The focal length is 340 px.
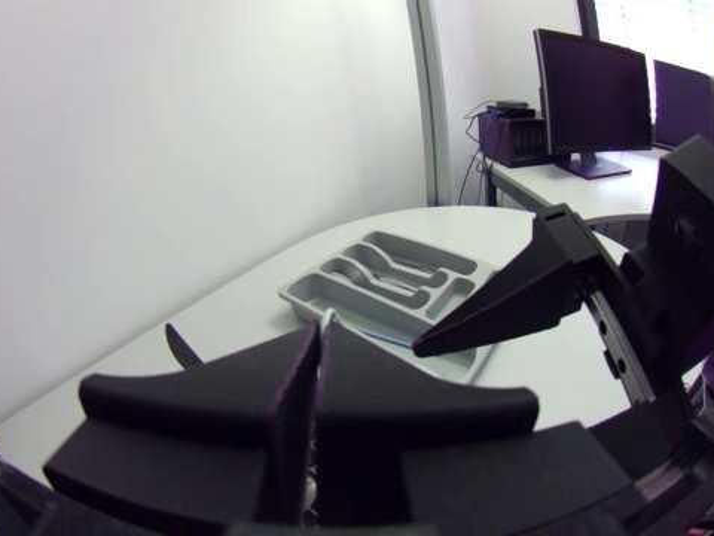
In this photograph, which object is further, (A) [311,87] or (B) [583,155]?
(B) [583,155]

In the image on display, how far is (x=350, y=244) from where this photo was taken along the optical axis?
27.66 inches

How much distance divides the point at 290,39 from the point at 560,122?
3.035 feet

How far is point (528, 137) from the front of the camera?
45.41 inches

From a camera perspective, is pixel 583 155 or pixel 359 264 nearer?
pixel 359 264

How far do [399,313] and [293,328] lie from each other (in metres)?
0.192

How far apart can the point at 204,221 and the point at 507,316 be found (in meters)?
0.682

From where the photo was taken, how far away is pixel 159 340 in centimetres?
57.8

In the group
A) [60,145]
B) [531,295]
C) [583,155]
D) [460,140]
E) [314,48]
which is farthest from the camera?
[460,140]

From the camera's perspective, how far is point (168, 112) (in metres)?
0.539

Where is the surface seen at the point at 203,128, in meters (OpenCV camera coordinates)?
(-0.321, -0.289, 0.610)

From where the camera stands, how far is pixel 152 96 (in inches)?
19.68

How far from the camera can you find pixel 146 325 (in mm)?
620

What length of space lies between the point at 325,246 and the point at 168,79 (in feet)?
1.767

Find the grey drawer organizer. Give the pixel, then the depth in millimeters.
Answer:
[384,279], 681 millimeters

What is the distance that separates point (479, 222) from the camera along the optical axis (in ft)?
2.794

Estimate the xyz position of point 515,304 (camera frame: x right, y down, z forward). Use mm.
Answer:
(68, 17, 134)

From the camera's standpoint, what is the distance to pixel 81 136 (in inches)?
16.37
